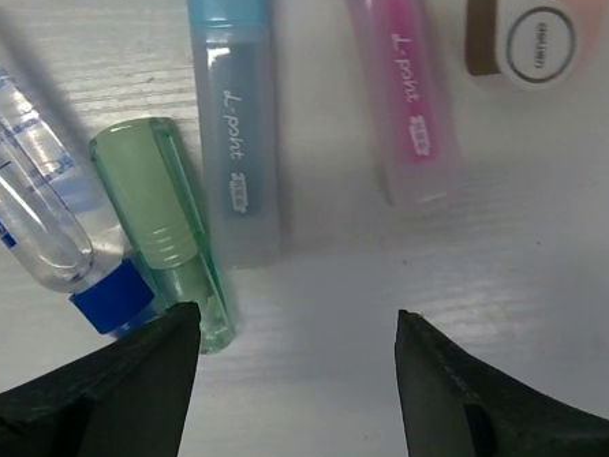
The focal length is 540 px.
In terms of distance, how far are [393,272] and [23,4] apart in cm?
15.0

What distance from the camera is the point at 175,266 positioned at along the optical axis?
0.183m

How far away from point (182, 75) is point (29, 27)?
4.9 centimetres

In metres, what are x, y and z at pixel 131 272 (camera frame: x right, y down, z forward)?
(-0.057, 0.015, 0.178)

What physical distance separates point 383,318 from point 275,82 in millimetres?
94

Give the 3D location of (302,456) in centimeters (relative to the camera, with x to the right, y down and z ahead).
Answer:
(-0.1, 9.3, 21.4)

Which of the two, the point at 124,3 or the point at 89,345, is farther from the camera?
the point at 89,345

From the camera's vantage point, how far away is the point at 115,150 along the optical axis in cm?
17.4

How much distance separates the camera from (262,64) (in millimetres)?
170

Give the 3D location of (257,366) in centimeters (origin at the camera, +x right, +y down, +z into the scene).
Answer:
(-1.8, 5.3, 20.4)

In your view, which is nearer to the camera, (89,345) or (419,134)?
(419,134)

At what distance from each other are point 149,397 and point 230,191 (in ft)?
0.273

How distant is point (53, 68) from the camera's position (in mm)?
176

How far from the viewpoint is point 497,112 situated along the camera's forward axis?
185 mm

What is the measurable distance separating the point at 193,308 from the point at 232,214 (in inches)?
1.72

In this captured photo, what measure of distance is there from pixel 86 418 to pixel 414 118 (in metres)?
0.132

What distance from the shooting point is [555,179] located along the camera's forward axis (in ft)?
0.629

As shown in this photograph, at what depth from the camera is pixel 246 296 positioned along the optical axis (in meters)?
0.197

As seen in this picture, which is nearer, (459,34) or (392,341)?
(459,34)

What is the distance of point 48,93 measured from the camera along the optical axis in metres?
0.178

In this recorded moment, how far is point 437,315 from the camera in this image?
0.202 meters
